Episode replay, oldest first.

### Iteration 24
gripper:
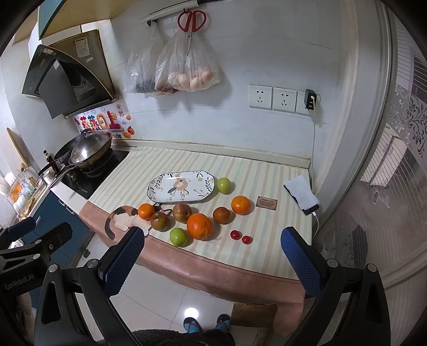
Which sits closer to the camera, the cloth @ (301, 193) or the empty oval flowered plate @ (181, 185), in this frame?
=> the cloth
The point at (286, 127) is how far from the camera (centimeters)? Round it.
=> 58 cm

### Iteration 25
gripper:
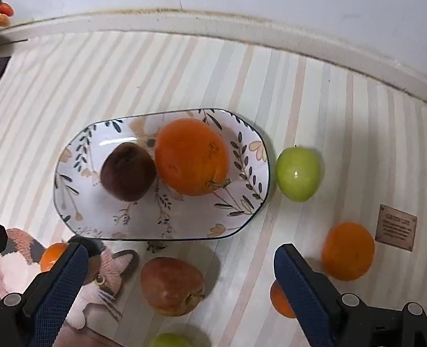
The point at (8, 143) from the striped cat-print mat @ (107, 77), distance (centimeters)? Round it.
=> 23 cm
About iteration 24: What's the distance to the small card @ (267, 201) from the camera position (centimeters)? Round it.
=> 57 cm
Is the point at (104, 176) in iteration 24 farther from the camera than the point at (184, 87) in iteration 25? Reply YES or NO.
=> YES

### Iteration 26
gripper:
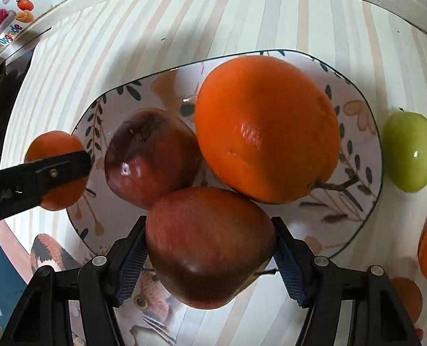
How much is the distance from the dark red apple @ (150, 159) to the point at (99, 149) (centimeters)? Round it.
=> 12 cm

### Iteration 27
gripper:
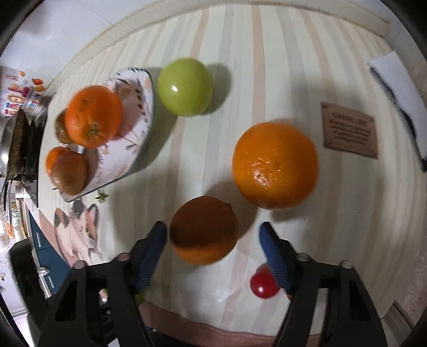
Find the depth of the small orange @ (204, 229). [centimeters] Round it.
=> 11 cm
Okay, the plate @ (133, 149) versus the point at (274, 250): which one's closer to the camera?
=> the point at (274, 250)
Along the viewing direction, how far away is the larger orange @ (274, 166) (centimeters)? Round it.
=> 10 cm
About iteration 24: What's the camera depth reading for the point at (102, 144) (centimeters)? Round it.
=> 76 cm

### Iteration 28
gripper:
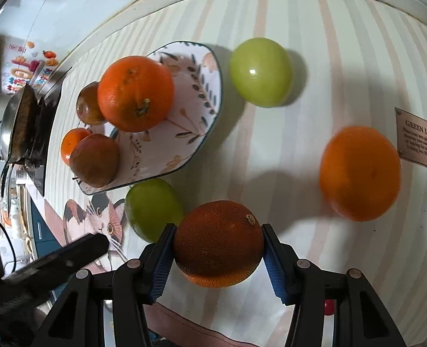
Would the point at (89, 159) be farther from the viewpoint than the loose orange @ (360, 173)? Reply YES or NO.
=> YES

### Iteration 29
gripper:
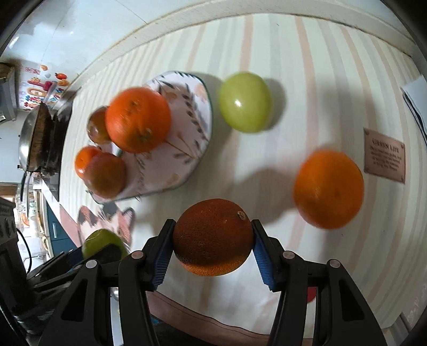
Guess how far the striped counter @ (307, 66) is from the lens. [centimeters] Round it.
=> 14 cm
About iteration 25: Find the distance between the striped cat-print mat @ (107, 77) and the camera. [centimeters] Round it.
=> 38 cm
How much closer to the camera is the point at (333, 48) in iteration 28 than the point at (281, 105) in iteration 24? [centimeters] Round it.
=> 40 cm
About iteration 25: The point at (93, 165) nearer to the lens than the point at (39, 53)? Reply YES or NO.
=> YES
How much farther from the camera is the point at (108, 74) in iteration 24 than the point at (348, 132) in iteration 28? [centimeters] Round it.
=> 52 cm
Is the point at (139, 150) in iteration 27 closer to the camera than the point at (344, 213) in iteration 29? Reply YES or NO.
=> NO
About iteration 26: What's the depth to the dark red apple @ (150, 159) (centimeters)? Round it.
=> 10 cm
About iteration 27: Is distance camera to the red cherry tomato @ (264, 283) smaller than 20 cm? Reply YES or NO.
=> YES
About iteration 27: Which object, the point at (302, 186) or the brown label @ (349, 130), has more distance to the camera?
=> the brown label @ (349, 130)
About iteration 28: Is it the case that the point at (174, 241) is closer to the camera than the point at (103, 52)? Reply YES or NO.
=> YES
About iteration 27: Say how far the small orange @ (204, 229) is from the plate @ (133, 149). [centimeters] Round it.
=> 13 cm
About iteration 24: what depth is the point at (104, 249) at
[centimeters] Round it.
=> 127 cm
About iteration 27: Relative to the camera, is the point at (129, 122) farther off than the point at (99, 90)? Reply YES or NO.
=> YES
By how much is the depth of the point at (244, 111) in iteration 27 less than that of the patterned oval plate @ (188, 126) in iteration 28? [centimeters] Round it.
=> 3 cm
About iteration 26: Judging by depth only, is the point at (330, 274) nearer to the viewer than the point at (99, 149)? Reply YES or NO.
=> YES
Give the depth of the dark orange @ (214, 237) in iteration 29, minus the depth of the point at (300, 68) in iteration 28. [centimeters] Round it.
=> -6 cm
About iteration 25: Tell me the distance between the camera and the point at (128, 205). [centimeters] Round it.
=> 31 cm
